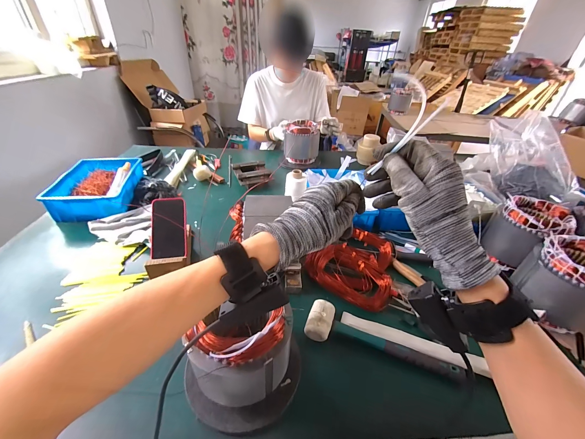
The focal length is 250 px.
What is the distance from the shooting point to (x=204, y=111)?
198.4 centimetres

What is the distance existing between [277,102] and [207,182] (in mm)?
639

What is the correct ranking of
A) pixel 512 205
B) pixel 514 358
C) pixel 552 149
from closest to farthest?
pixel 514 358 < pixel 512 205 < pixel 552 149

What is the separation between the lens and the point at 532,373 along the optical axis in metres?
0.205

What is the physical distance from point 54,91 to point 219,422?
1.727 meters

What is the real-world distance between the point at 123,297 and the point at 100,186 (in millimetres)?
791

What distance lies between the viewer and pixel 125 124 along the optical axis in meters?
1.743

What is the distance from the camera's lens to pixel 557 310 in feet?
1.715

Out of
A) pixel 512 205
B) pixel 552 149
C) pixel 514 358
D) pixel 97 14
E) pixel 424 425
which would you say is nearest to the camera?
pixel 514 358

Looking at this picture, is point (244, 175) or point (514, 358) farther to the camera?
point (244, 175)

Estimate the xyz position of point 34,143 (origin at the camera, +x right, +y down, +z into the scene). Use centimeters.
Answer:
(-136.0, -39.8, 133.7)

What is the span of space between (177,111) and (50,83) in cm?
64.0

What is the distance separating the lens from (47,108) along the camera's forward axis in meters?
1.307

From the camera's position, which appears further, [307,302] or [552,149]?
[552,149]

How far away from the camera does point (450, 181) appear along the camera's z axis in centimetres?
23.1

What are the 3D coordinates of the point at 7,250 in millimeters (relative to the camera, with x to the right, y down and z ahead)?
(-730, 79, 649)

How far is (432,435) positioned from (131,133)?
207.9 centimetres

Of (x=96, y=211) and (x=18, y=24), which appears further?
(x=18, y=24)

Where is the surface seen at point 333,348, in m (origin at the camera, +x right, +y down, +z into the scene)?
(0.078, 0.247, 0.486)

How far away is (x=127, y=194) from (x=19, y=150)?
1.032 meters

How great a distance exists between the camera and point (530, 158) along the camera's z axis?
0.757 metres

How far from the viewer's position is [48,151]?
1.427 m

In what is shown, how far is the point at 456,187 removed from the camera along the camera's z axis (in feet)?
0.752
